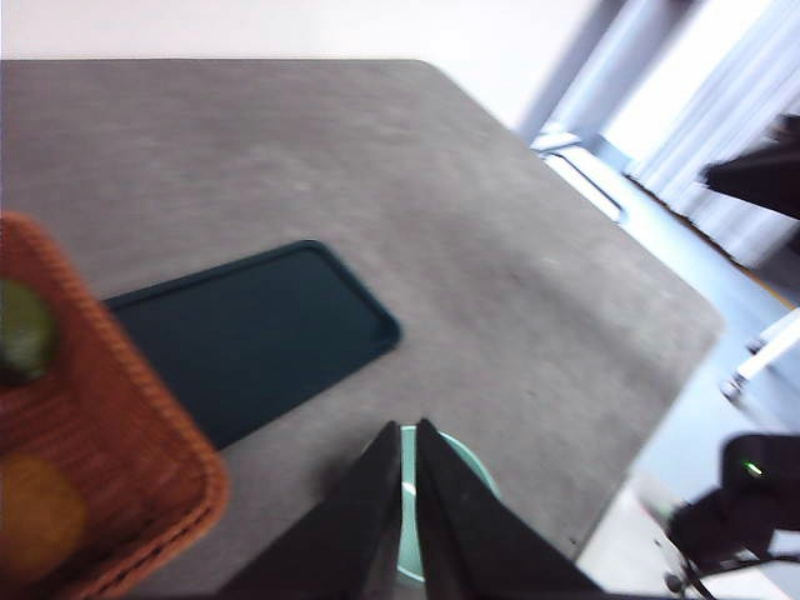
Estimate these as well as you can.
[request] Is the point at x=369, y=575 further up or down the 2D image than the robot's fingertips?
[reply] down
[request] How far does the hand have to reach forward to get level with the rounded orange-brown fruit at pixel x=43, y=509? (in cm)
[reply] 15.0
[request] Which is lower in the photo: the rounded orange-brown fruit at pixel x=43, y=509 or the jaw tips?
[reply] the rounded orange-brown fruit at pixel x=43, y=509
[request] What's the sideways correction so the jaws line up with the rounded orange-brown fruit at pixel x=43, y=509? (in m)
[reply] left by 0.205
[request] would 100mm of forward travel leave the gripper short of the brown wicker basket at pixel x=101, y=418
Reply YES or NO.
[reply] YES
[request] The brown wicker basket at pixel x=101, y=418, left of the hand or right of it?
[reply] left
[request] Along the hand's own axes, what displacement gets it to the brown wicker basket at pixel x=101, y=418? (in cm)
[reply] left by 21.3, down by 14.3 and forward by 23.6
